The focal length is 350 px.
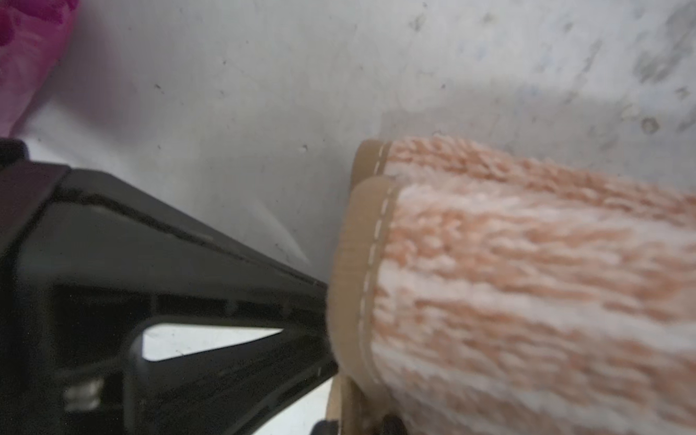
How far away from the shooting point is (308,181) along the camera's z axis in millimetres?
110

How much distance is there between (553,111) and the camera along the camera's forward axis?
8.4cm

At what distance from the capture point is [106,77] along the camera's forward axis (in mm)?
128

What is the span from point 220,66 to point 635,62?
4.31 inches

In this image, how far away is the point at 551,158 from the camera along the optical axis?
3.39 inches

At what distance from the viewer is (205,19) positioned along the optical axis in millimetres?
112

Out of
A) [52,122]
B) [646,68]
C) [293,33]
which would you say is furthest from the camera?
[52,122]

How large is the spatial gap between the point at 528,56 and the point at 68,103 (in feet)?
0.51

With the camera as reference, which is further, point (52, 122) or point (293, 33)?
point (52, 122)

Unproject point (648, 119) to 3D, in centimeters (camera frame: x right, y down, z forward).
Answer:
(6.8, -2.1, 7.8)

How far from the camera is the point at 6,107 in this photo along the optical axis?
12.5 centimetres

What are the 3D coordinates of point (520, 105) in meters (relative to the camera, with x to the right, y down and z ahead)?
(0.043, -0.026, 0.087)

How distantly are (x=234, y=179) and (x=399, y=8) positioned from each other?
0.225ft

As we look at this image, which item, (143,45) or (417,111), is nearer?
(417,111)

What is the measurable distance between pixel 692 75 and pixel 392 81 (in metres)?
0.07

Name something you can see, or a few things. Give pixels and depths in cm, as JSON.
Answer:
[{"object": "magenta snack packet", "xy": [11, 49], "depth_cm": 10.7}]

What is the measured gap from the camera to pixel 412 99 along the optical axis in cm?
9.5

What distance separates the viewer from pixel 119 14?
0.12 metres
